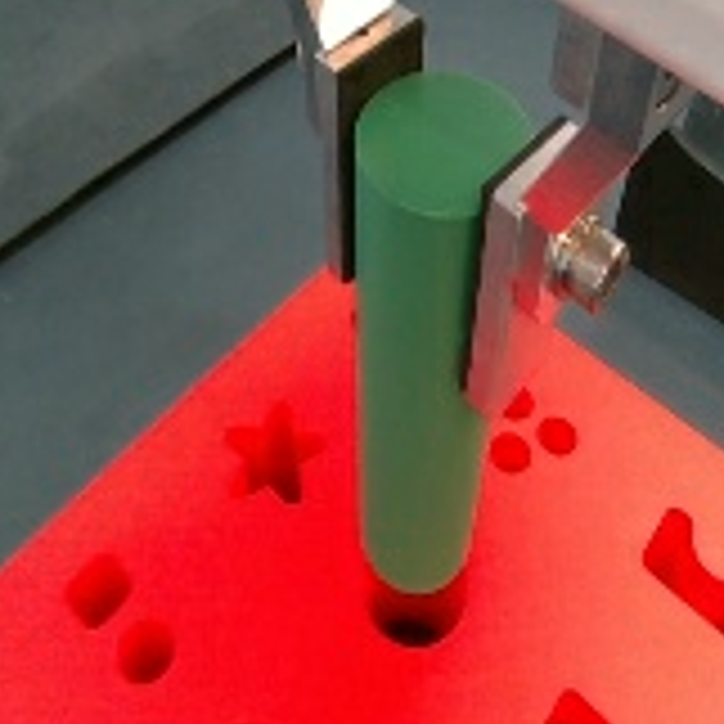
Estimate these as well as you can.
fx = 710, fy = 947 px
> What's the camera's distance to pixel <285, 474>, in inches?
11.3 inches
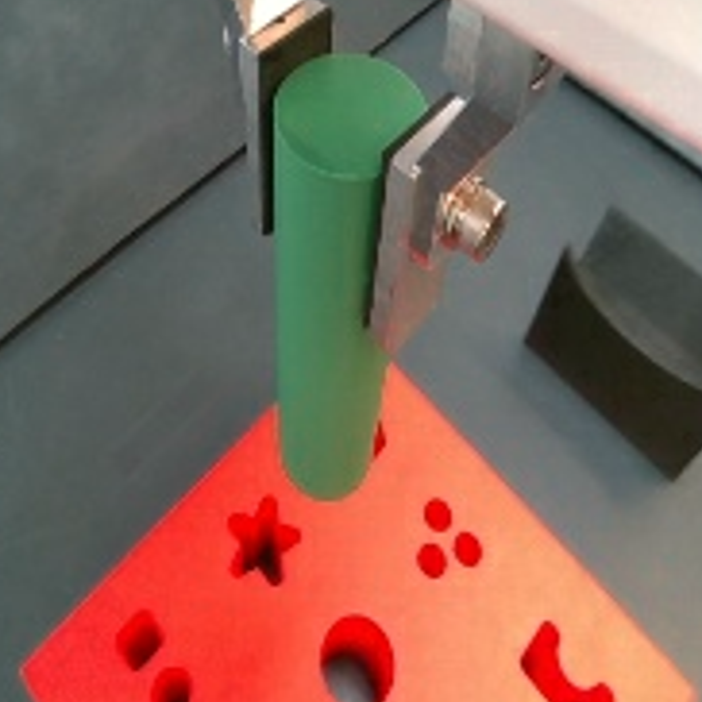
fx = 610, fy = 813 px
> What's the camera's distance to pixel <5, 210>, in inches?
15.3 inches
